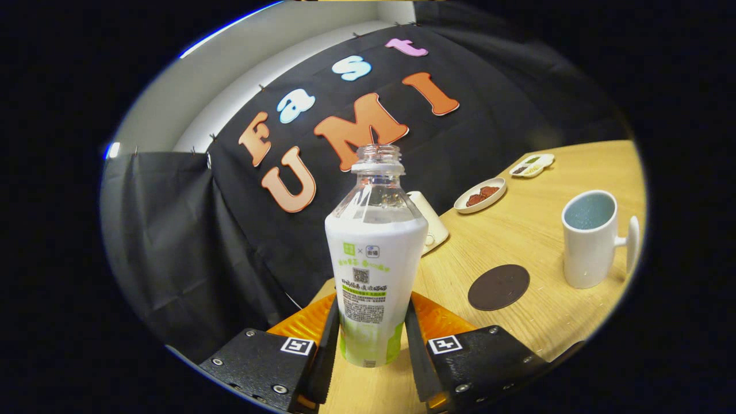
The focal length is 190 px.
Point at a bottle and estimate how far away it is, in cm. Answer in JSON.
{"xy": [374, 269], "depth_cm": 9.0}
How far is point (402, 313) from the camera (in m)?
0.108
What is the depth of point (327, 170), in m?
0.773
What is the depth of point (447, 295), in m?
0.232
